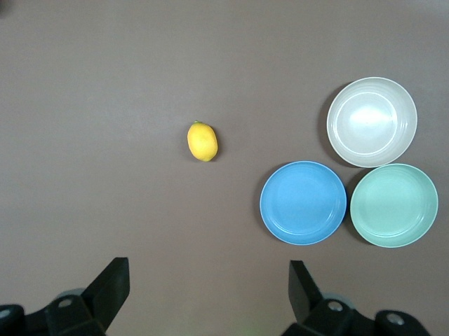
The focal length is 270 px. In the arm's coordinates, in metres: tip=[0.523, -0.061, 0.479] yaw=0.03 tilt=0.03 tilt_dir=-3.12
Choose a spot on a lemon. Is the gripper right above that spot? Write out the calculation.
Lemon: at (201, 139)
Spot straight below the gripper: (229, 179)
Error right in the image ≈ -0.055 m
Error up in the image ≈ 0.094 m
Image right, in the arm's axes = (cos(yaw), sin(yaw)) = (cos(0.03), sin(0.03)) = (1.000, 0.030)
Image up, in the arm's axes = (-sin(yaw), cos(yaw)) = (-0.030, 1.000)
Move = error right · image right + error up · image up = -0.055 · (1.000, 0.030) + 0.094 · (-0.030, 1.000) = (-0.058, 0.092) m
Target = tip + move = (0.523, -0.061) + (-0.058, 0.092) = (0.465, 0.031) m
Distance to move = √((-0.058)² + 0.092²) = 0.109 m
Lined up (within 0.02 m)? 0.109 ≥ 0.02, so no
